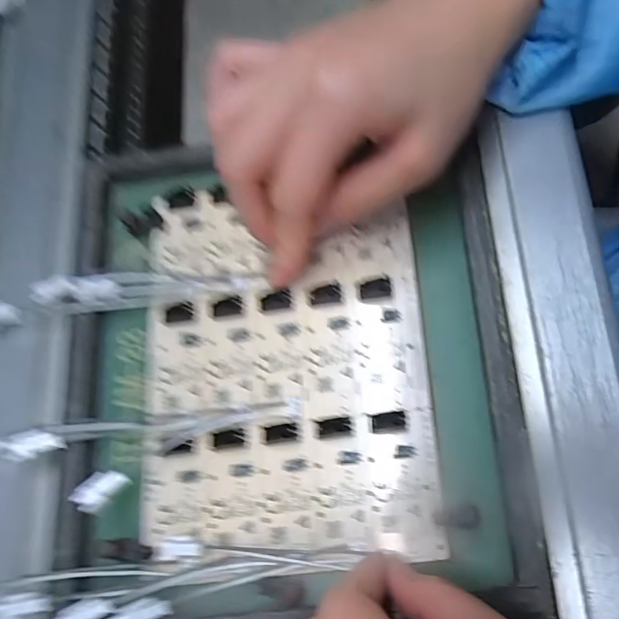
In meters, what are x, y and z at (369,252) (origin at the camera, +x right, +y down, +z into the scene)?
(0.032, -0.025, 0.251)

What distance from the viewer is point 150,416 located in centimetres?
23.5

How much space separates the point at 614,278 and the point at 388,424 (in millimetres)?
324

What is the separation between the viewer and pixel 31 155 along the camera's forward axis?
0.322 m

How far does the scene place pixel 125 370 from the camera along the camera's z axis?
252mm

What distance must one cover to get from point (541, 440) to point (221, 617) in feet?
0.496

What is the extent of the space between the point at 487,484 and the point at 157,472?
14.9 cm

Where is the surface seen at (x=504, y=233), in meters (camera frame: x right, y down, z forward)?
(0.095, -0.035, 0.235)

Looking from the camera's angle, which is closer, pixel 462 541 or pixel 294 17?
pixel 462 541

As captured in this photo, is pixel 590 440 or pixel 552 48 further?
pixel 552 48

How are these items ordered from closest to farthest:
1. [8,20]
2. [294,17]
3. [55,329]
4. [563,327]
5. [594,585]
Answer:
[594,585], [563,327], [55,329], [8,20], [294,17]

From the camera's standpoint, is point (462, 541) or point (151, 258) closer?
point (462, 541)

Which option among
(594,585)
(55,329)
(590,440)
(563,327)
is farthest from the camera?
(55,329)

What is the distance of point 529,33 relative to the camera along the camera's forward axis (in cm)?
23.7

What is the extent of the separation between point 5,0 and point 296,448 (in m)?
0.328

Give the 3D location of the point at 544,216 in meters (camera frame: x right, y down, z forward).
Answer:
(0.113, -0.043, 0.231)

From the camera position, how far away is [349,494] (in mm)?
201

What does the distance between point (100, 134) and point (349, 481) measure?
24.8 centimetres

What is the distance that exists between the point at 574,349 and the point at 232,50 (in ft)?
0.646

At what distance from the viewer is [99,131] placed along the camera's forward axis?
33.0 cm

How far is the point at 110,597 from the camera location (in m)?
0.196

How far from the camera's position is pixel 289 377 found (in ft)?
0.759

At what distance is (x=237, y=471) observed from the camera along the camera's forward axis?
0.708 feet
